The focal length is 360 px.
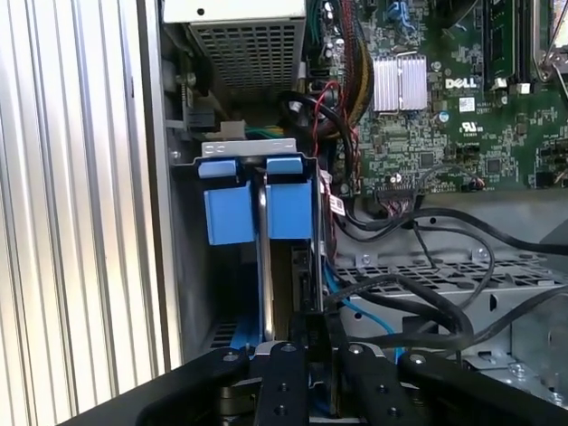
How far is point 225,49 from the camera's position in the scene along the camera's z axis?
18.3 centimetres

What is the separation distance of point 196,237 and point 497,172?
0.857ft

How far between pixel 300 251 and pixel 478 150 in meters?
0.207

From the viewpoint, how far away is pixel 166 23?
0.154 meters

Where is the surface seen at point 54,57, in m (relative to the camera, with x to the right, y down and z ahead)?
(-0.202, -0.137, 0.315)

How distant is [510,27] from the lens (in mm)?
274

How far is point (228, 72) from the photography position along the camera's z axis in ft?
0.720

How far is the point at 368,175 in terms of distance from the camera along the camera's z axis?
0.304 meters

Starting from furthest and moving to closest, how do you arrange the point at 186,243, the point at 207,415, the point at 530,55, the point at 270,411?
the point at 530,55
the point at 186,243
the point at 207,415
the point at 270,411

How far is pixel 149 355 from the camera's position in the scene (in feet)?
1.076

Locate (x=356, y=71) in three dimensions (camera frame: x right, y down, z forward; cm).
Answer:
(4.7, -9.2, 23.2)

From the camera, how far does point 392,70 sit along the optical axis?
0.961 feet

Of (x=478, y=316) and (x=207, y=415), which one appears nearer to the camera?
(x=207, y=415)

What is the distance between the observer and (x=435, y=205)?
31.5 cm

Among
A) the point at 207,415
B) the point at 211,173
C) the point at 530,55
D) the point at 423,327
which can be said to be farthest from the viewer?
the point at 530,55

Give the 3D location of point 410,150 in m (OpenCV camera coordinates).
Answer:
(0.107, -0.053, 0.303)

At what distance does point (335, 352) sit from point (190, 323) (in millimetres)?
98

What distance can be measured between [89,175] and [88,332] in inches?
5.67

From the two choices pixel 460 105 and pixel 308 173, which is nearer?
pixel 308 173

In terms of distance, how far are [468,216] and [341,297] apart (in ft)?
0.609

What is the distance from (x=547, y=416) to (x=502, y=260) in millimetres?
273

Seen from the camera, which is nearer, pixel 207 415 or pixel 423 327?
pixel 207 415

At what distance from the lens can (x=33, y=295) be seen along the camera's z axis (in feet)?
1.056
